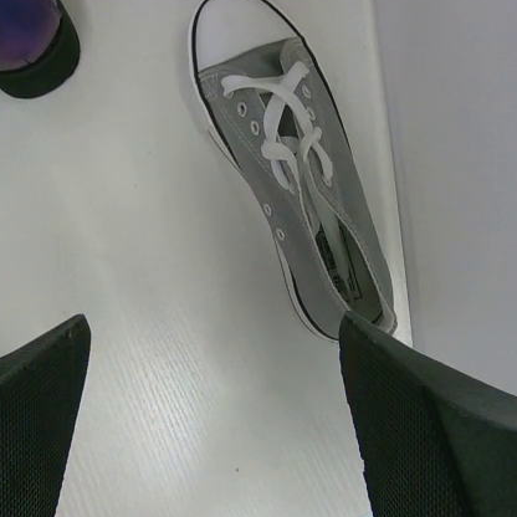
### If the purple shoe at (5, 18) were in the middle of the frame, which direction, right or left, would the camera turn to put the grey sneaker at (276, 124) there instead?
Right

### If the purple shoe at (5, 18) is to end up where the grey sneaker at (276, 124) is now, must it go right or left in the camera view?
Right

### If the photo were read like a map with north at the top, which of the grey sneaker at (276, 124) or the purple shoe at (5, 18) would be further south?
The grey sneaker

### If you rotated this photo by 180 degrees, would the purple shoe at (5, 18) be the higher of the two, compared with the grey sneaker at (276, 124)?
No

